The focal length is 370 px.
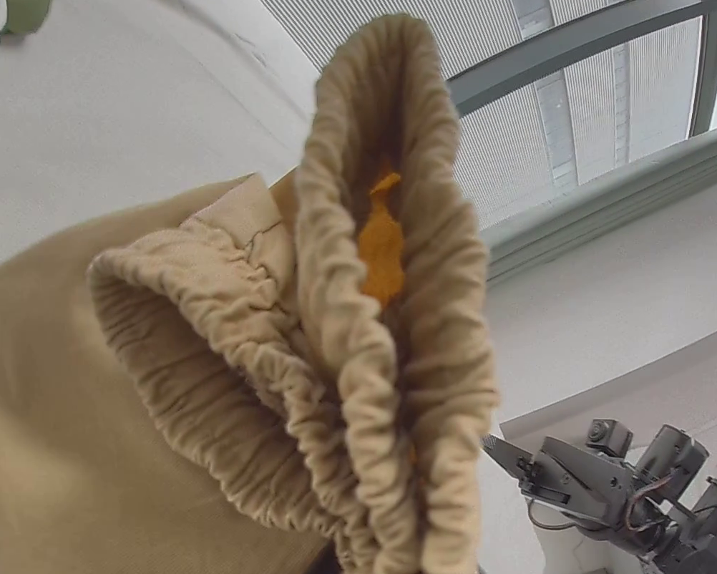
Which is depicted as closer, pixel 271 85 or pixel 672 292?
pixel 271 85

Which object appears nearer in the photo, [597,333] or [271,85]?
[271,85]

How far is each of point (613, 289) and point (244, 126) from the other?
201.2 cm

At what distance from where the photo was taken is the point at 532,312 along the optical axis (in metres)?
1.944

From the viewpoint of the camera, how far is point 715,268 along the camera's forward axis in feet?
4.816

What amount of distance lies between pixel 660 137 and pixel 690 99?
9.93 inches

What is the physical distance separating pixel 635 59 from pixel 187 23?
64.60 inches

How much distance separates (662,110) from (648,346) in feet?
3.879

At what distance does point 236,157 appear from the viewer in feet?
1.251

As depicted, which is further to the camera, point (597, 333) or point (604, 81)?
point (597, 333)

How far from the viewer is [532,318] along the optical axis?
1929mm

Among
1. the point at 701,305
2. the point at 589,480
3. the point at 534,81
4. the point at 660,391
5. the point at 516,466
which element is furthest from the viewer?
the point at 660,391

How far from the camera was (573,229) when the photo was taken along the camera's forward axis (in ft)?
5.807

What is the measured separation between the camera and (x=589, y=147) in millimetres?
1513

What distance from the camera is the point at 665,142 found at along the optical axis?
5.013 feet

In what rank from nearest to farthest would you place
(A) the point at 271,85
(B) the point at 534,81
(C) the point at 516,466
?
1. (C) the point at 516,466
2. (A) the point at 271,85
3. (B) the point at 534,81

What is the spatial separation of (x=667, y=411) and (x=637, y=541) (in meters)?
2.421

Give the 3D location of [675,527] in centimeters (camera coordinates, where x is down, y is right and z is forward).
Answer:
(21.4, 29.1, 22.4)

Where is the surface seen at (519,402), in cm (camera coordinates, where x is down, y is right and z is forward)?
(60.8, 86.4, 181.5)

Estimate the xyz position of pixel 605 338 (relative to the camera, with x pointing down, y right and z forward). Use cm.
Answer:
(24.7, 129.2, 169.0)

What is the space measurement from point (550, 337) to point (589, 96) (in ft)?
3.961

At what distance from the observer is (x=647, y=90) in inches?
50.64

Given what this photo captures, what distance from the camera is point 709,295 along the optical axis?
1.454m
